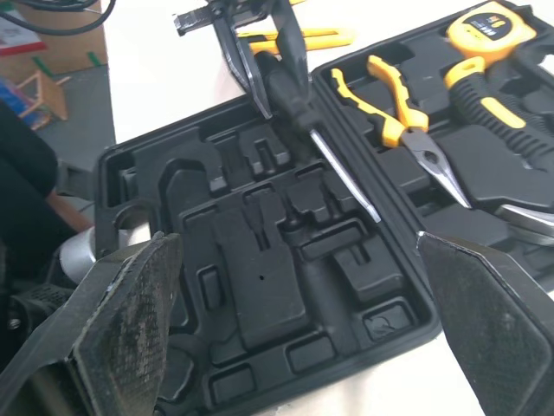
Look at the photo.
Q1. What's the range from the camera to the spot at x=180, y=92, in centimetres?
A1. Somewhere near 35 cm.

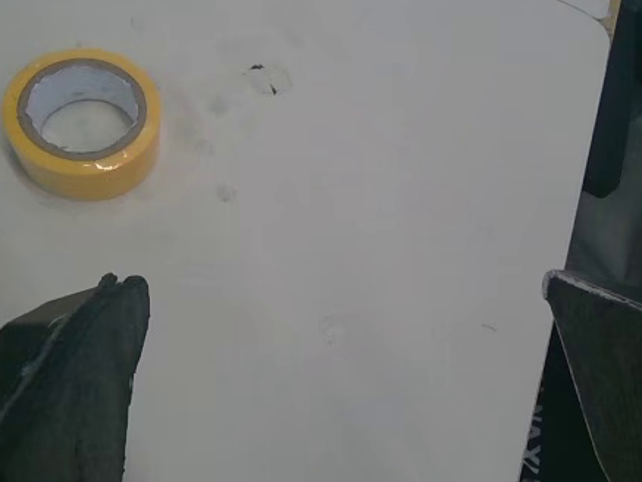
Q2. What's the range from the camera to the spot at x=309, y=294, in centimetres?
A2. Somewhere near 19 cm.

